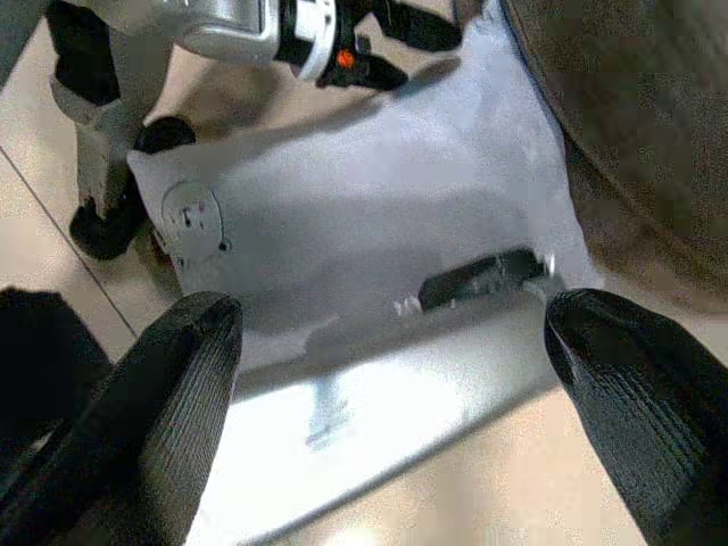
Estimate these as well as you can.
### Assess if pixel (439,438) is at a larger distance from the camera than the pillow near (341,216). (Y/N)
N

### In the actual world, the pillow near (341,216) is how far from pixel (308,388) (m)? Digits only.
0.263

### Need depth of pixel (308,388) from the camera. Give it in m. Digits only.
0.155

